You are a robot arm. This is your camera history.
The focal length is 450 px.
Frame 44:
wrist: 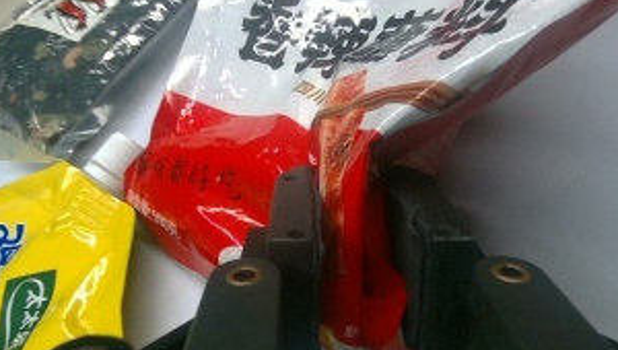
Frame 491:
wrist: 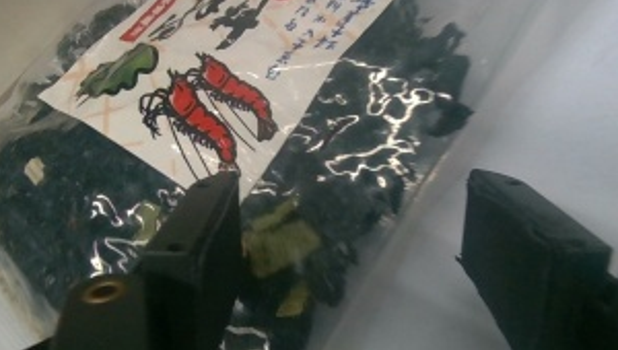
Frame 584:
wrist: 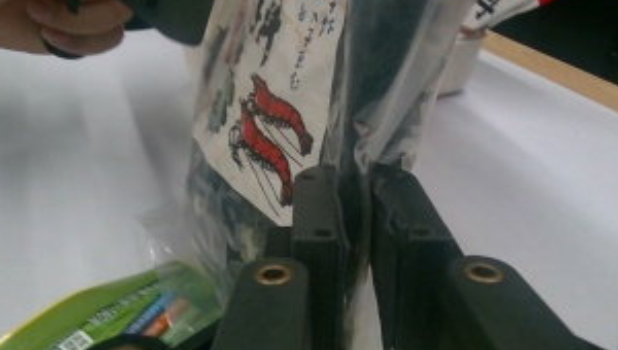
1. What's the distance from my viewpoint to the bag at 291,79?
about 12.7 centimeters
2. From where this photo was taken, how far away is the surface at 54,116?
about 33.6 centimeters
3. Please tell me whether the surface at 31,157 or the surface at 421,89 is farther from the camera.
the surface at 31,157
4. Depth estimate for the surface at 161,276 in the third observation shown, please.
about 20.1 centimeters
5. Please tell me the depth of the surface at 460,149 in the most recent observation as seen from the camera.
about 31.1 centimeters
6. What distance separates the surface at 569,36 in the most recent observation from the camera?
about 140.2 centimeters
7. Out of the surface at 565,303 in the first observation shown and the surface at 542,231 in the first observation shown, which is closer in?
the surface at 565,303 in the first observation shown
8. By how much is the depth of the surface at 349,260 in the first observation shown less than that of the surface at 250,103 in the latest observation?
6.3 centimeters
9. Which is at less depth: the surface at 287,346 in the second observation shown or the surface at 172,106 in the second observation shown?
the surface at 287,346 in the second observation shown
